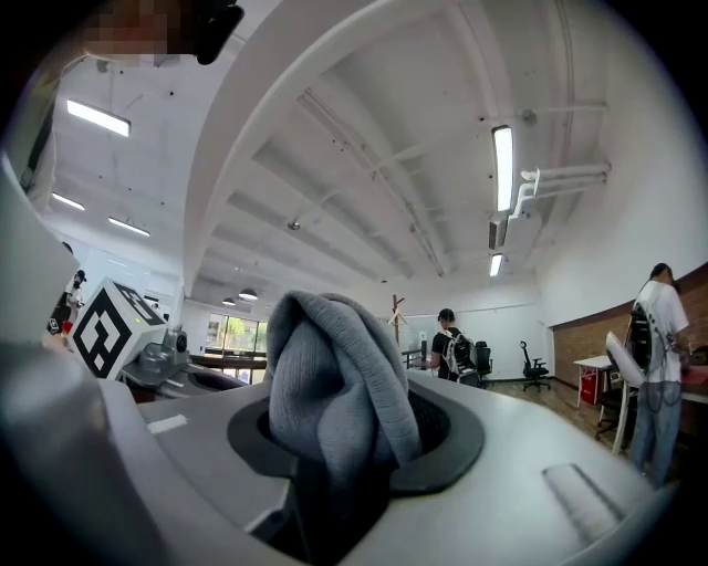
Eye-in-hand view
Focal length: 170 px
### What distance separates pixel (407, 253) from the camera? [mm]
roughly 4672 millimeters

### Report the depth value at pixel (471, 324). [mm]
roughly 4528 millimeters

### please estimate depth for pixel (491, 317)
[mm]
roughly 4136 millimeters

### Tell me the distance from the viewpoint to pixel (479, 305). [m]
roughly 4.485 meters

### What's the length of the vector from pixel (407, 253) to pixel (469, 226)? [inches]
roughly 75.4 inches

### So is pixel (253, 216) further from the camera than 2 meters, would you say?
yes

